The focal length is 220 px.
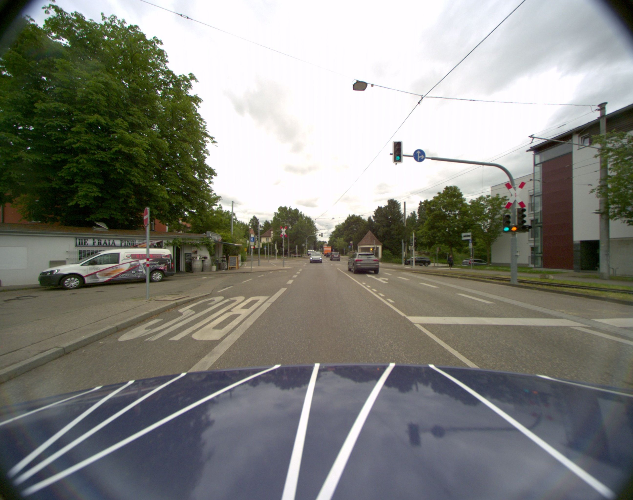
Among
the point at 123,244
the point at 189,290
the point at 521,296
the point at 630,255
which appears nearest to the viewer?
the point at 521,296

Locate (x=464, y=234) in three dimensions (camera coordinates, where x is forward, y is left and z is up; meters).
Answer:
(24.65, -16.32, 2.00)

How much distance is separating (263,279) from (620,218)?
2075 centimetres

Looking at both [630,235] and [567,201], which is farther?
[567,201]

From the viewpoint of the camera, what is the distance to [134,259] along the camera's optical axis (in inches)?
438

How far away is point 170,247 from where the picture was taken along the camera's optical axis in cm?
1481

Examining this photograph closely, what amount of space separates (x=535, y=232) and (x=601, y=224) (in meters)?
6.94

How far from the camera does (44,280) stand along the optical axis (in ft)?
29.4

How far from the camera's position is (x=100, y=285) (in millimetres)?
10153

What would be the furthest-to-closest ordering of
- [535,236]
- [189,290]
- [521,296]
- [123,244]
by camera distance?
[535,236] > [123,244] > [189,290] > [521,296]

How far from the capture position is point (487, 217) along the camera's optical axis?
24107 mm

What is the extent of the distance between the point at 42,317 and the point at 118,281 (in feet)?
16.7

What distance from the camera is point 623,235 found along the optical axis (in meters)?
14.7

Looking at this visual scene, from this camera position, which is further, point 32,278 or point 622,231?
point 622,231

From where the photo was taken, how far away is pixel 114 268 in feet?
34.4

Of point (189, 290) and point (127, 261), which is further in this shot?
point (127, 261)

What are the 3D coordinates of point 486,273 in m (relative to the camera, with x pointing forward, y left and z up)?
(19.48, -14.78, -1.87)

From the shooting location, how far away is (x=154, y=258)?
11760mm

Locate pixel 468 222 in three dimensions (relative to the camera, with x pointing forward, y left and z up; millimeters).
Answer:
(24854, -16881, 3406)

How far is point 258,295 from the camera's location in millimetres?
8867

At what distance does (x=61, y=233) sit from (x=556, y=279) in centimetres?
2920

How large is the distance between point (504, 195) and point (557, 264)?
409 inches

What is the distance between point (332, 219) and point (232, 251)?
18370 mm
